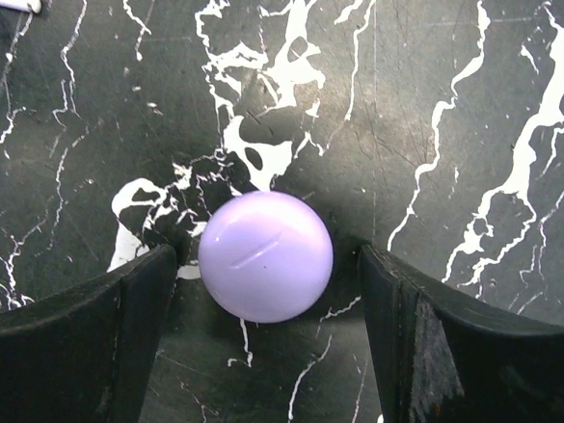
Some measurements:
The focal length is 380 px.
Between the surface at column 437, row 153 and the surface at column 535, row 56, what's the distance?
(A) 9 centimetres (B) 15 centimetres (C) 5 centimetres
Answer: C
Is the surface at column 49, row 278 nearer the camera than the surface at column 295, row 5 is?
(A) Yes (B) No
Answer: B
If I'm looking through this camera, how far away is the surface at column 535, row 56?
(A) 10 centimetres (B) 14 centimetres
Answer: B
